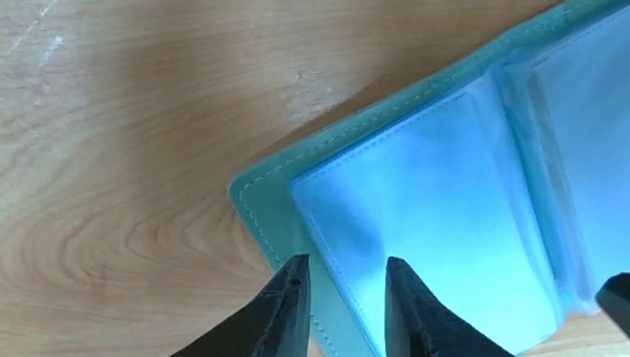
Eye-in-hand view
Input: Can you tell how far the spot at pixel (411, 256) is from the camera? Report lengths in m. Round it.
Output: 0.16
Input: Camera distance of the spot at pixel (109, 171)? Report lengths in m. Round it.
Output: 0.14
Input: Estimate depth: the spot at pixel (426, 160). Report lengths in m. Round it.
Output: 0.15
